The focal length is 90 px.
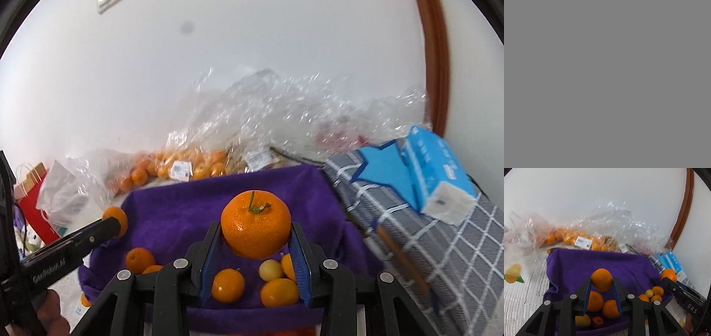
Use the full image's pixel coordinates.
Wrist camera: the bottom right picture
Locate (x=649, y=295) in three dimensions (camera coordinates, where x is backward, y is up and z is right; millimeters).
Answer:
(-201, -117, 119)

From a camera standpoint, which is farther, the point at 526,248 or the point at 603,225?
the point at 603,225

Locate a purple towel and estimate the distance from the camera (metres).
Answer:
(617, 264), 0.295 metres

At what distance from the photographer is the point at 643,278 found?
0.879 ft

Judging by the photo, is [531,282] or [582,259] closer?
[531,282]

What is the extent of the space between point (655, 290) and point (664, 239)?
0.482 meters

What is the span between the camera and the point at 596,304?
0.135m

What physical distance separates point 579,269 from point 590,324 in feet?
0.476

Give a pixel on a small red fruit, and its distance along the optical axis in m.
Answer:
(597, 322), 0.112 m

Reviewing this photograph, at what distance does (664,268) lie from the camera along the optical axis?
28.6 cm

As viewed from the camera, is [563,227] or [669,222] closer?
[563,227]

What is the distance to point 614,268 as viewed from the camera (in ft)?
0.892

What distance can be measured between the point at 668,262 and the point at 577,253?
16.83 inches

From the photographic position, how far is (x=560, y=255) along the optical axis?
20.6 cm

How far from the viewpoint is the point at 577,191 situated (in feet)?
0.922

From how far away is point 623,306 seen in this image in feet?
0.229

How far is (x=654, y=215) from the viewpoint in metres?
0.440

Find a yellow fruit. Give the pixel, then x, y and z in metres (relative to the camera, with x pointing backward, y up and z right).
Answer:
(583, 320), at (-0.105, -0.110, -0.037)

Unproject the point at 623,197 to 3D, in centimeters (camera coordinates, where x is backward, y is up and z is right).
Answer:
(-34.7, 25.6, 7.9)

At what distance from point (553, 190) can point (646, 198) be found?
44.3 centimetres
